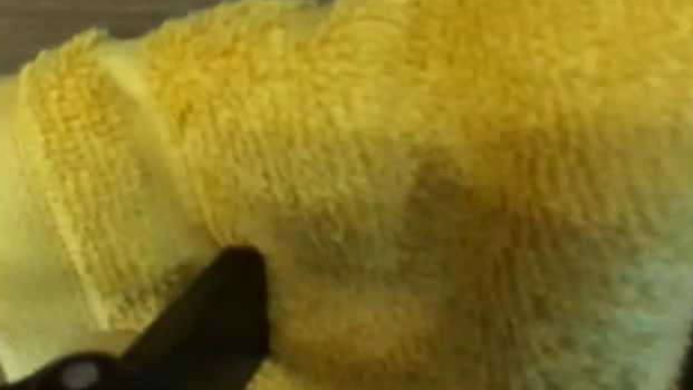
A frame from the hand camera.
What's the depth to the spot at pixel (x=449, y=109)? Approximately 4.6 inches
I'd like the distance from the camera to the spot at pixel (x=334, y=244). Approximately 5.0 inches
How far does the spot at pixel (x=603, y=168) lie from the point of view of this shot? Approximately 4.4 inches
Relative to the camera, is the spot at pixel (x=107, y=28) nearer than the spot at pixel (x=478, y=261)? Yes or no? No
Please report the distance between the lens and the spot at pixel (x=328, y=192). Approximately 4.8 inches
